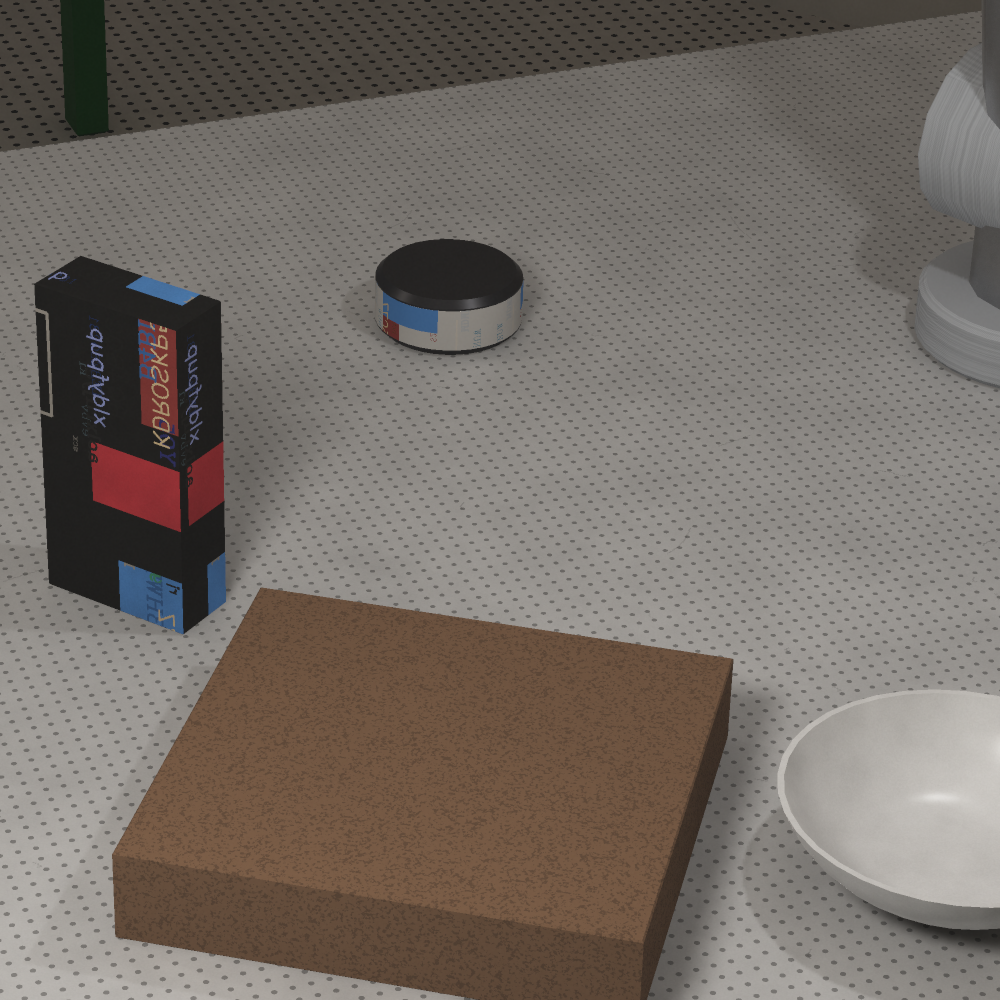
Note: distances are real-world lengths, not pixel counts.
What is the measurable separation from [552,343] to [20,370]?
0.992 ft

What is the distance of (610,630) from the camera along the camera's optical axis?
5.443ft

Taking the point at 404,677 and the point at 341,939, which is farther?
the point at 404,677

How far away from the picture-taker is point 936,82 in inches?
88.54

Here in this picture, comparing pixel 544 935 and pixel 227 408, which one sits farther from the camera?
pixel 227 408

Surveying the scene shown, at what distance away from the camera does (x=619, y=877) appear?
1.412 meters

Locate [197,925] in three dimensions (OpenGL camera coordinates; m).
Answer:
(-0.129, -0.182, -1.426)

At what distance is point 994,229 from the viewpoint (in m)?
1.876

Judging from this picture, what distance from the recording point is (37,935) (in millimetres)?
1440

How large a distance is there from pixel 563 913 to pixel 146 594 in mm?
349

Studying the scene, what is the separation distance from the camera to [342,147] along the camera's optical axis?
2.135 m

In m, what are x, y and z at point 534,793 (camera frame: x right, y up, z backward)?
(0.015, -0.128, -1.462)

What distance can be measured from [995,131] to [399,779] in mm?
588

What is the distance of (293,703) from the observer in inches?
59.68

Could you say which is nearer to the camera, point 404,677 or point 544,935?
point 544,935

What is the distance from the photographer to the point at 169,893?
1.420 metres

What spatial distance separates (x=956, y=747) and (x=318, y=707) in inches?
11.63
